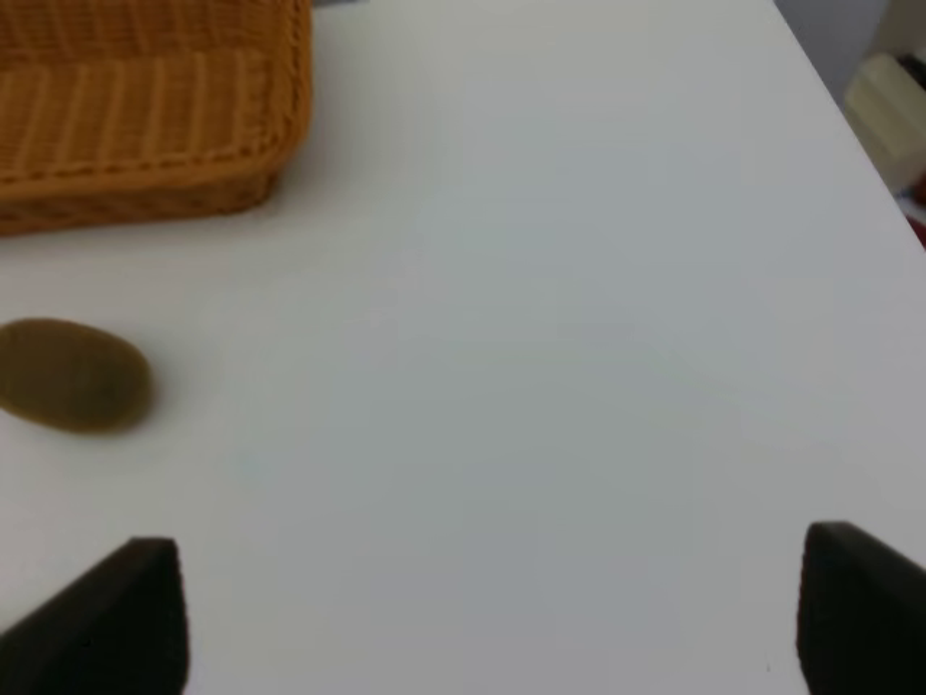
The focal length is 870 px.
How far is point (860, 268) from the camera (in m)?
0.454
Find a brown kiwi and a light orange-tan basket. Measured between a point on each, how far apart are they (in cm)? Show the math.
Brown kiwi: pixel (73, 377), depth ~ 38.4 cm
Light orange-tan basket: pixel (149, 109), depth ~ 52.9 cm
Offset across the image ~ 15.8 cm
Depth offset = 52.9 - 38.4 = 14.5 cm
Straight-line distance = sqrt(offset across the image**2 + depth offset**2) = sqrt(15.8**2 + 14.5**2) = 21.4 cm
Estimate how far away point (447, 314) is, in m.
0.447
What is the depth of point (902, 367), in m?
0.421
